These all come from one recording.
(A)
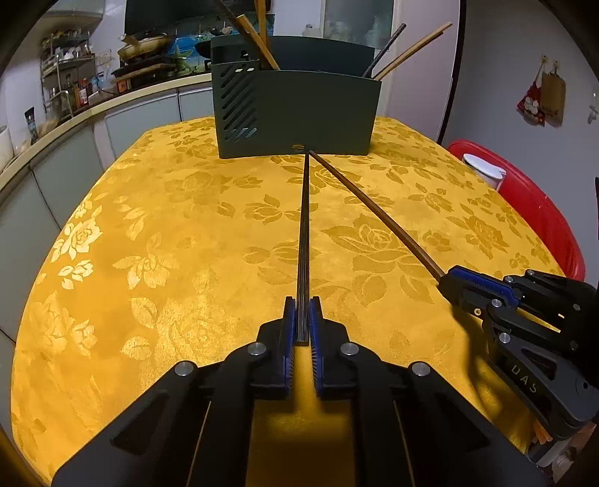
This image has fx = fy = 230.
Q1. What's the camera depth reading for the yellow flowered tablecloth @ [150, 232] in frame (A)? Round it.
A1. Around 7 in.

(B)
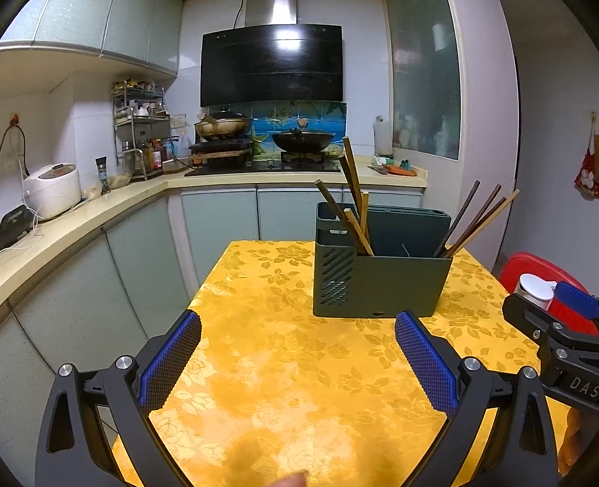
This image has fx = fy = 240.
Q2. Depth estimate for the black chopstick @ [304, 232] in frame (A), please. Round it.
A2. The camera is 7 in from the black chopstick @ [304, 232] in frame (A).

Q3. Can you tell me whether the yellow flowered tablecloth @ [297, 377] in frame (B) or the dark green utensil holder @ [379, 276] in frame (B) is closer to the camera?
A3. The yellow flowered tablecloth is closer to the camera.

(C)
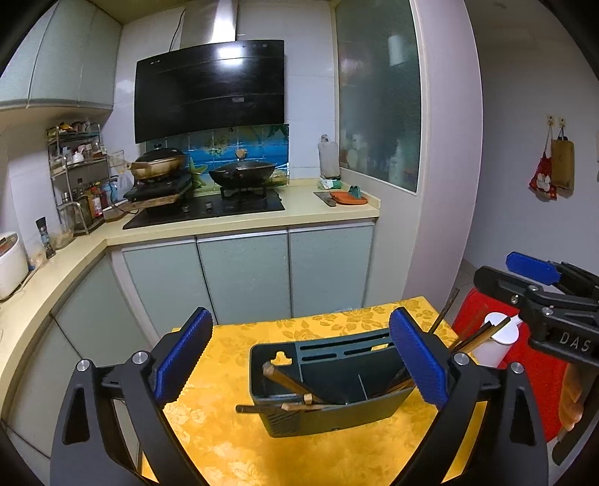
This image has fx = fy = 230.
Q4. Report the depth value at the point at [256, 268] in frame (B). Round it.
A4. Somewhere near 20 in.

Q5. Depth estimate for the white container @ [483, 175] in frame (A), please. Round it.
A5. It's 17 in away.

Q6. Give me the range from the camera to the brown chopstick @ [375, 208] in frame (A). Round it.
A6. 8 in, roughly.

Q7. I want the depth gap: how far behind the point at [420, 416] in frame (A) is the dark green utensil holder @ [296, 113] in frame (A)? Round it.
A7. by 8 in

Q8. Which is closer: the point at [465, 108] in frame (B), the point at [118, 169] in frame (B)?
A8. The point at [465, 108] in frame (B) sits closer.

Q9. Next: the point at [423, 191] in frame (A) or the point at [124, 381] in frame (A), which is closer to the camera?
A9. Pretty sure it's the point at [124, 381] in frame (A).

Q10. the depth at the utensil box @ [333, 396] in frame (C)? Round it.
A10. Maybe 11 in.

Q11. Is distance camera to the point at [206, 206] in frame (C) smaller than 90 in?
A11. Yes

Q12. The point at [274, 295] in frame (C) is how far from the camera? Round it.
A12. Approximately 41 in.

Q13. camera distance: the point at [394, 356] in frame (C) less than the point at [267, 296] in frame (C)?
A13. Yes

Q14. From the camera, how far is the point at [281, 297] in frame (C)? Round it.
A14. Close to 41 in.

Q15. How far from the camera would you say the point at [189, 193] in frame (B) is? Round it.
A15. Somewhere near 40 in.

